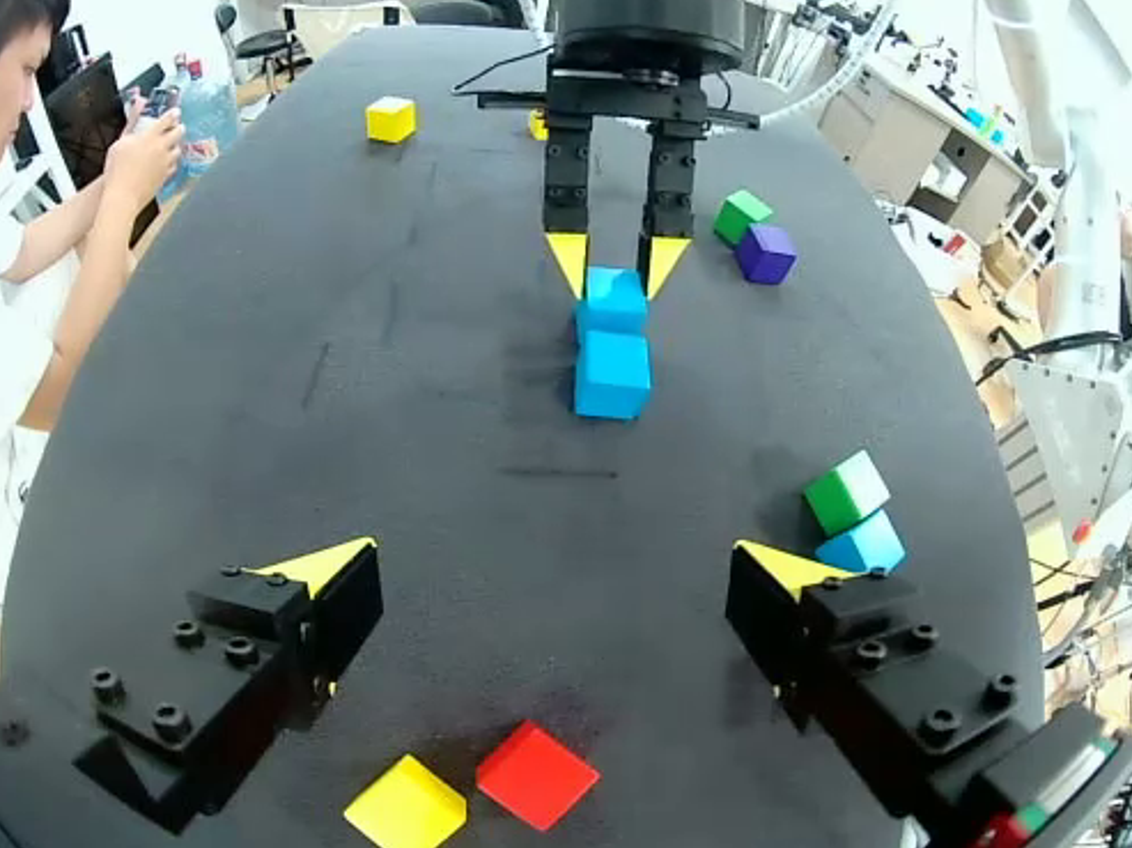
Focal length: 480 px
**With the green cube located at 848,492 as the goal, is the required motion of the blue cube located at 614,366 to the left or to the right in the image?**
right

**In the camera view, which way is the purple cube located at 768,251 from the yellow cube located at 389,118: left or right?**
right

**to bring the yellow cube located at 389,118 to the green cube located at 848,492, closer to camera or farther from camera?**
closer

